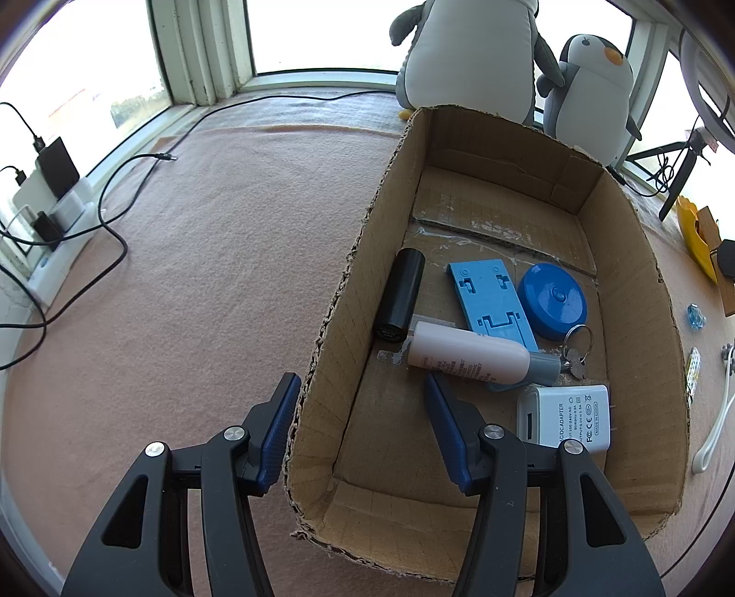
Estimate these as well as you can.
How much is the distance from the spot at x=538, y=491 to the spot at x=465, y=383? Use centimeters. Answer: roughly 7.2 centimeters
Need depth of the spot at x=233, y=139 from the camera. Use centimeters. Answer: Depth: 26.3 centimeters.
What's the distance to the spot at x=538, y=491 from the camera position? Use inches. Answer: 3.8 inches or so.
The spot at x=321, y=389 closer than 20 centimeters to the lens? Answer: Yes.
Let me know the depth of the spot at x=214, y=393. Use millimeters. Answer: Around 128 millimeters.
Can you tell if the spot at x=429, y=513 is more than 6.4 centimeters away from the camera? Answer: Yes.
